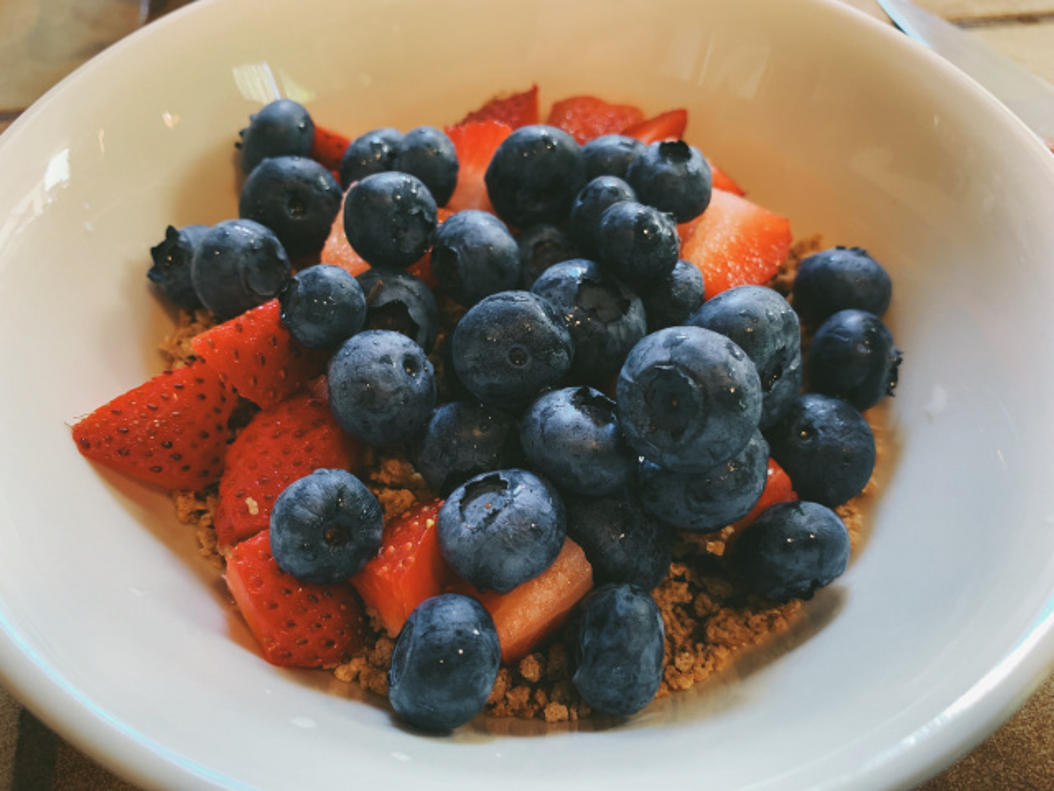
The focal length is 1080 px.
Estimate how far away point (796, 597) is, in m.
0.134
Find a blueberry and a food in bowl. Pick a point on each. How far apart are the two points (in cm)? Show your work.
Blueberry: pixel (689, 399), depth ≈ 11.6 cm
Food in bowl: pixel (503, 373), depth ≈ 13.0 cm
Offset across the image ≈ 2.0 cm
Depth offset = 13.0 − 11.6 = 1.4 cm
Total distance = √(offset across the image² + depth offset²) = √(2.0² + 1.4²) = 2.4 cm
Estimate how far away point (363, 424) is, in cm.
13.2
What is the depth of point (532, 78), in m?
0.188
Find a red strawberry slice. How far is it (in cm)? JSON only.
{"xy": [163, 429], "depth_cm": 13.8}
